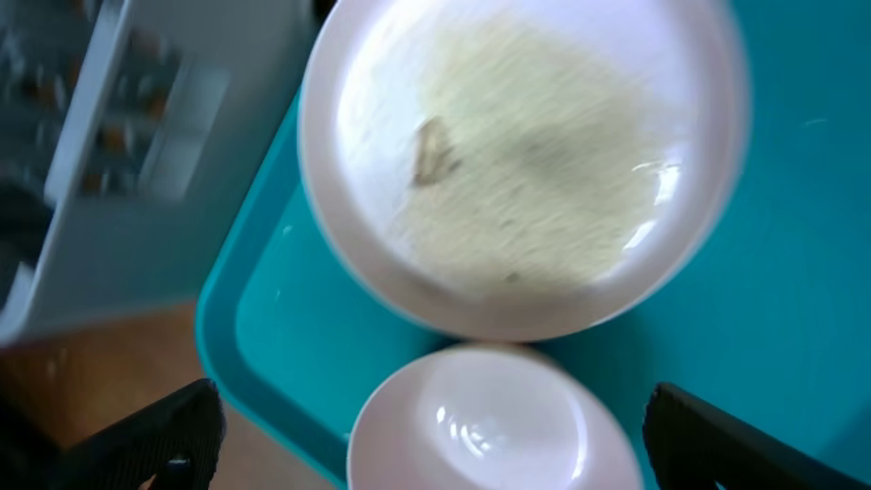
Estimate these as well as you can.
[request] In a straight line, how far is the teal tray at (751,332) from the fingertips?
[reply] 0.175 m
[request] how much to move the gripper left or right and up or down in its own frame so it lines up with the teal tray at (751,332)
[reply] right: 0.142 m, down: 0.046 m
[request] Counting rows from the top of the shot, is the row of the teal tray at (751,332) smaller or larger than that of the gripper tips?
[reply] smaller
